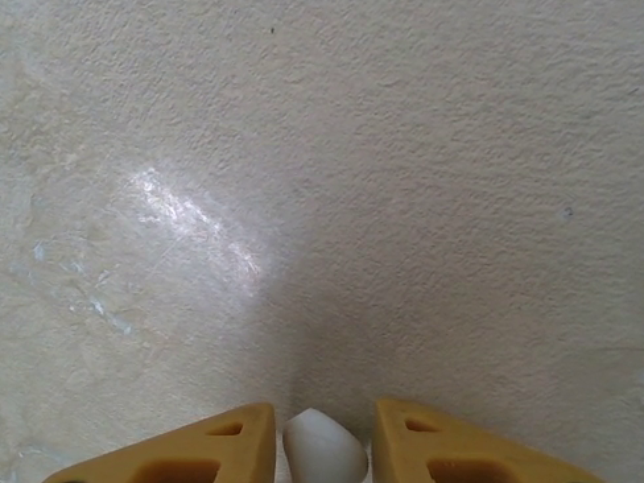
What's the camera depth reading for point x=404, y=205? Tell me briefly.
Point x=404, y=205 sits 83mm from the camera.
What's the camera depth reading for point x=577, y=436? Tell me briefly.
Point x=577, y=436 sits 86mm from the camera.
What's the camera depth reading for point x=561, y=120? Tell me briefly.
Point x=561, y=120 sits 74mm from the camera.
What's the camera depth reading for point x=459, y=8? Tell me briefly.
Point x=459, y=8 sits 73mm from the camera.
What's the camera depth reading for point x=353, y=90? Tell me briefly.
Point x=353, y=90 sits 80mm from the camera.
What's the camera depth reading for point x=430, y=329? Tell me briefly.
Point x=430, y=329 sits 87mm from the camera.
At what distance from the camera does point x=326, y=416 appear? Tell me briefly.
In camera coordinates, point x=326, y=416 has a depth of 94mm.
